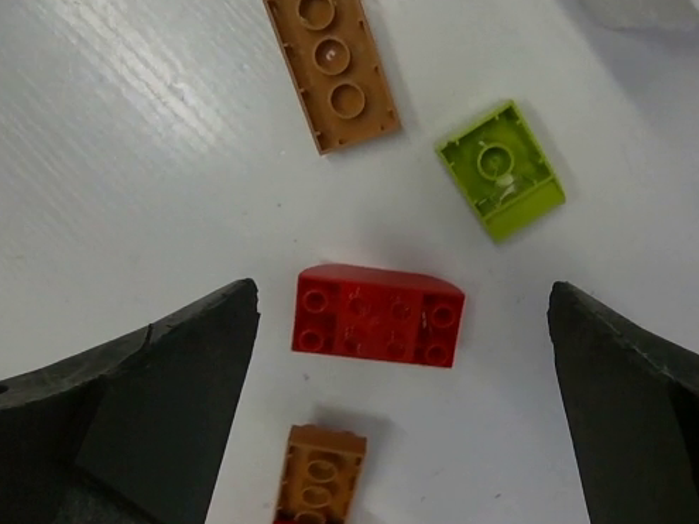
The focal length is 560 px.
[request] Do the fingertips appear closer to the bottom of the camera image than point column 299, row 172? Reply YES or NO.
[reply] YES.
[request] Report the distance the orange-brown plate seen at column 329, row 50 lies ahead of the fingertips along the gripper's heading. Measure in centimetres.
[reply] 9.2 cm.
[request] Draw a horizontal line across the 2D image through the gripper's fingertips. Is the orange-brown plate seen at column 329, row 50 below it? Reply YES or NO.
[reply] NO.
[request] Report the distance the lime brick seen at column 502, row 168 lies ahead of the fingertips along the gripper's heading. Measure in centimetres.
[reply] 6.3 cm.
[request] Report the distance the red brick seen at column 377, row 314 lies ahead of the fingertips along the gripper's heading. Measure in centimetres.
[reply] 2.8 cm.
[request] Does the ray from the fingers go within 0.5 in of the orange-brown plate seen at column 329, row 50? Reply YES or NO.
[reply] NO.
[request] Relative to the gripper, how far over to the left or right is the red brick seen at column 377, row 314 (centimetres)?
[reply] Left: 1.1 cm.
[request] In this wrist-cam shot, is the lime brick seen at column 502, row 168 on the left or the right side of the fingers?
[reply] Right.
